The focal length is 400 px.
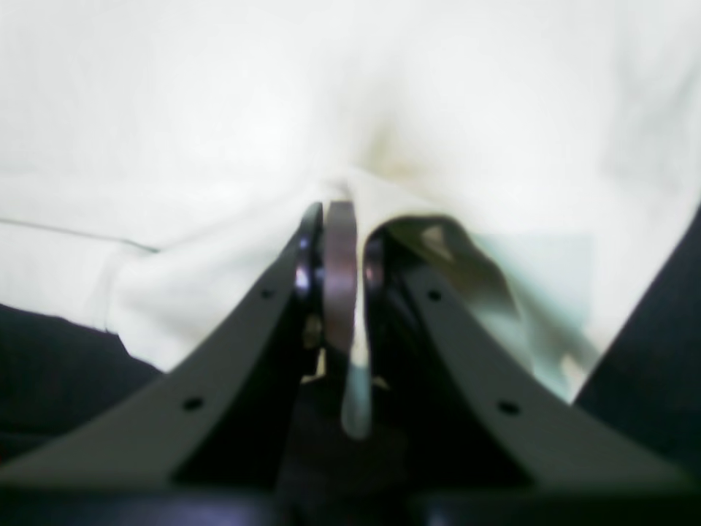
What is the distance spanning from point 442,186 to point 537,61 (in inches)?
1.85

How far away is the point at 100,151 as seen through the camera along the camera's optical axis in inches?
6.87

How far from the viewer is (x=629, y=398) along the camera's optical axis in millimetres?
150

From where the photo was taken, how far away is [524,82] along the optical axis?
0.126m

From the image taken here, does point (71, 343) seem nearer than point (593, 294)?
No

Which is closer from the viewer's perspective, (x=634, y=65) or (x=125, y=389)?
(x=634, y=65)

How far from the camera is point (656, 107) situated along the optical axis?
0.392 feet

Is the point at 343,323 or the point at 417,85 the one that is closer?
the point at 343,323

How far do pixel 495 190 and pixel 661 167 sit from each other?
0.048 meters

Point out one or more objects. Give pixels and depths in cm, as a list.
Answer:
- T-shirt (173,109): 16.0 cm

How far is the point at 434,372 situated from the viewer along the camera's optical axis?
0.230ft

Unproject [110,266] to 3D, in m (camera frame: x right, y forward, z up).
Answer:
(-0.112, 0.186, -0.002)

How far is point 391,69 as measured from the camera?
0.443 feet

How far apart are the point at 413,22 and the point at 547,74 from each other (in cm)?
4.6

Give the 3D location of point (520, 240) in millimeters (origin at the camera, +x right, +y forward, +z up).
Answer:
(57, 135, 8)

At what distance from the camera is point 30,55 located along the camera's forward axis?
0.176 meters

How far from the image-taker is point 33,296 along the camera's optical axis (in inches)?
8.08
